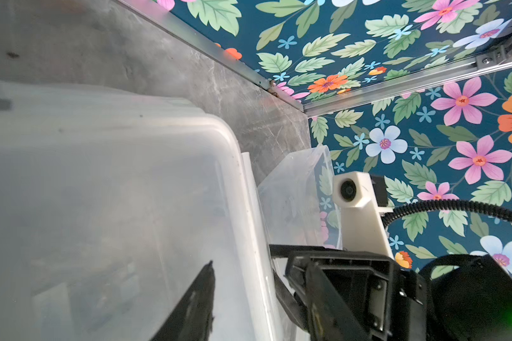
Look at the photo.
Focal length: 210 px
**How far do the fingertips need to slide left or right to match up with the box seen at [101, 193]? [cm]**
9.5 cm to the left

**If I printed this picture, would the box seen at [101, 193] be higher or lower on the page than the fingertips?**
higher

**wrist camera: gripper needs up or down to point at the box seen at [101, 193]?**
up

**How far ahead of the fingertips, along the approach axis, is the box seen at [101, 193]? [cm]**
3.9 cm

